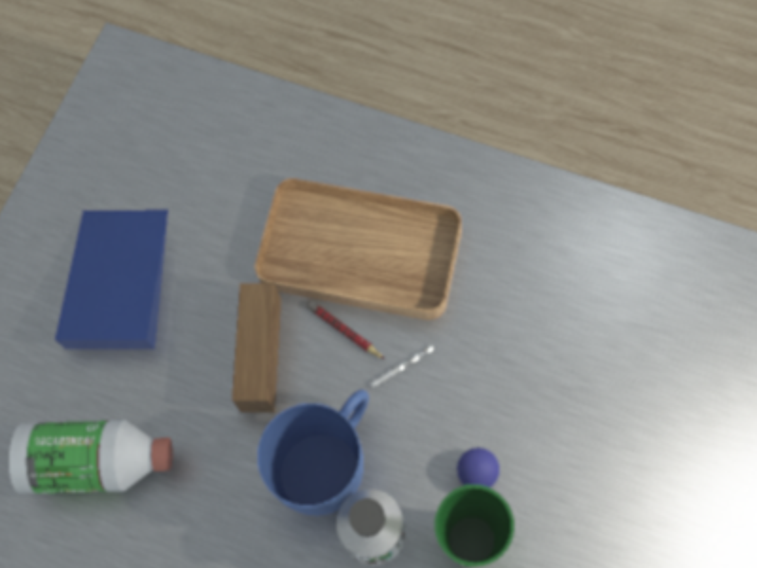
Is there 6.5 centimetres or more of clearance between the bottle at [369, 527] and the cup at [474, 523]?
No

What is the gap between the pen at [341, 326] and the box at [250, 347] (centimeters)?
2.6 centimetres

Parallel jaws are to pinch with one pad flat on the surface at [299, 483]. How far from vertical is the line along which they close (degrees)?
0 deg

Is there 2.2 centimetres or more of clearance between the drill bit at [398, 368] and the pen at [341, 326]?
No

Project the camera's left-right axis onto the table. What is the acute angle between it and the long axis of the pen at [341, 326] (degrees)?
38 deg

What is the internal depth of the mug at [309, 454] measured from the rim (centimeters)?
9.3 centimetres

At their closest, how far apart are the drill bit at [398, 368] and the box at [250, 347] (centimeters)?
9.0 centimetres

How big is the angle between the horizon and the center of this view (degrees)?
70 deg

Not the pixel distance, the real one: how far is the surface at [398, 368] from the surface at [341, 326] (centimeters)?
6.9 centimetres

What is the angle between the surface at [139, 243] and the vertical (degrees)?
78 deg

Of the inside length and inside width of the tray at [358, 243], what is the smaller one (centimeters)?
11.0 centimetres

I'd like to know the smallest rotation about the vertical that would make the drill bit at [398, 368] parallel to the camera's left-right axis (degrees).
32 deg

